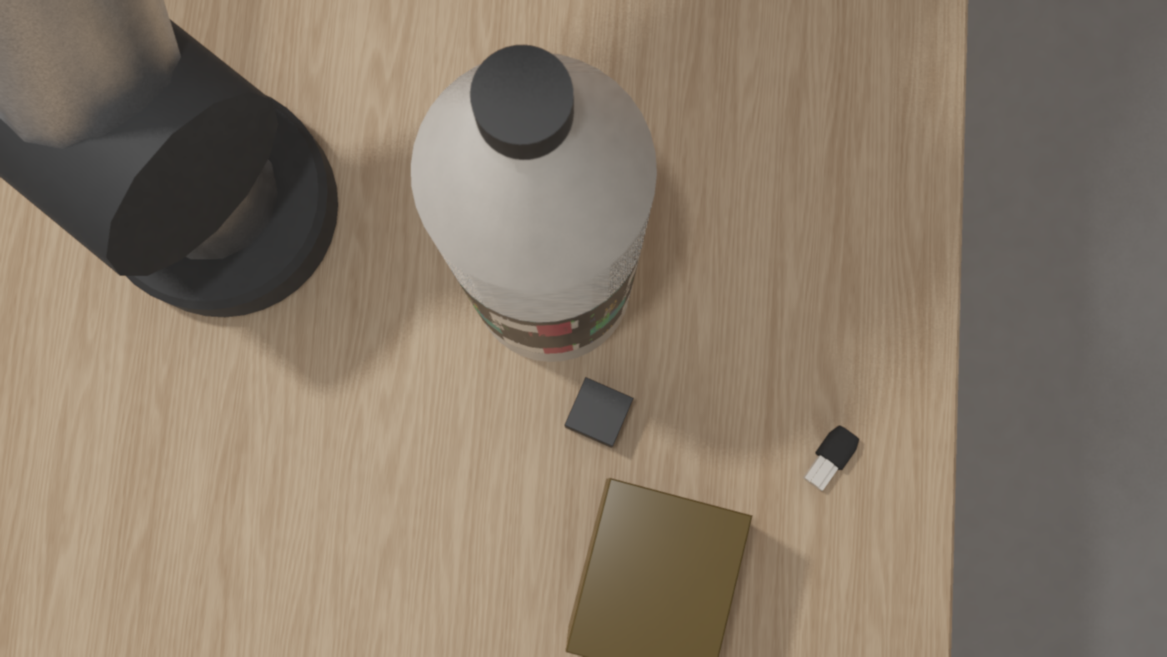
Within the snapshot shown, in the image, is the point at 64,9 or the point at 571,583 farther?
the point at 571,583

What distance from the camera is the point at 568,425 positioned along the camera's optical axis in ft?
1.949

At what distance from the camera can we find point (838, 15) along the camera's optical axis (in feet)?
2.147

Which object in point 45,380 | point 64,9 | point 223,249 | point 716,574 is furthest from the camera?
point 45,380

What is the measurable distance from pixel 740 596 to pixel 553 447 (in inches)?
5.09

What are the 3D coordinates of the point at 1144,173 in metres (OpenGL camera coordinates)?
(0.665, 0.183, -1.335)

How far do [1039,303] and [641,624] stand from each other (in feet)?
3.146

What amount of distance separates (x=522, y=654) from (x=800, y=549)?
0.528 ft

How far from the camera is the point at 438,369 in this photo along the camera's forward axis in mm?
626

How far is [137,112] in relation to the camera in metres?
0.424

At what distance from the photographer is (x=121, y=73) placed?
398 mm

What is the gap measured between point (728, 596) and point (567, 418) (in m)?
0.132

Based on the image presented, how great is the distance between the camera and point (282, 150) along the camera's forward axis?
0.607m

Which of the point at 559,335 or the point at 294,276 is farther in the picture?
the point at 294,276

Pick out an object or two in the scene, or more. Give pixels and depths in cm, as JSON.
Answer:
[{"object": "plug", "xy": [832, 456], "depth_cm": 60.5}, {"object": "bottle", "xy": [538, 197], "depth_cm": 35.7}]

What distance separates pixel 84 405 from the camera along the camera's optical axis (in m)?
0.624

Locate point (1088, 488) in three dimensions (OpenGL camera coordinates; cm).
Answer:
(57.5, -18.3, -128.5)

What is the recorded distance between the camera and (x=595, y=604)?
1.695 feet
